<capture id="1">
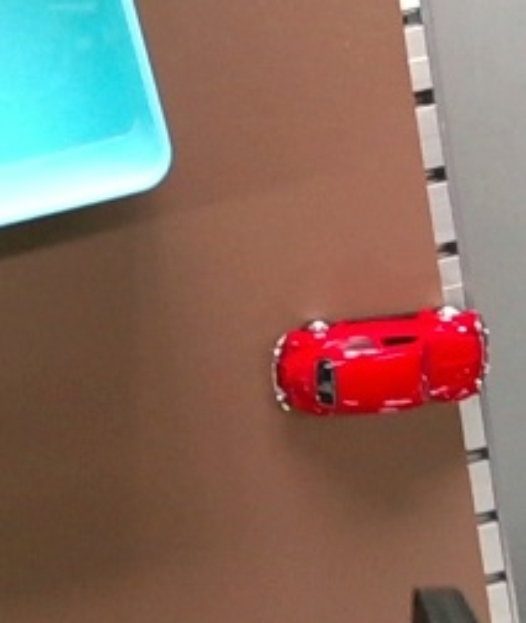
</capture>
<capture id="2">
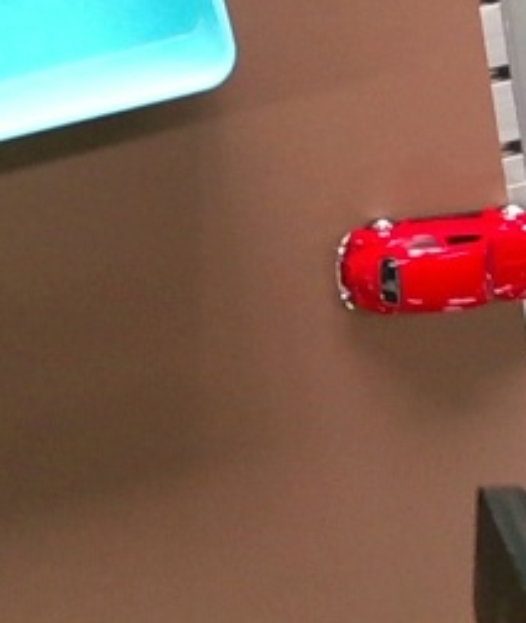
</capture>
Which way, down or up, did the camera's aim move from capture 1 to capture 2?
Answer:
down
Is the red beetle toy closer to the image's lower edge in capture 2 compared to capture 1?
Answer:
no
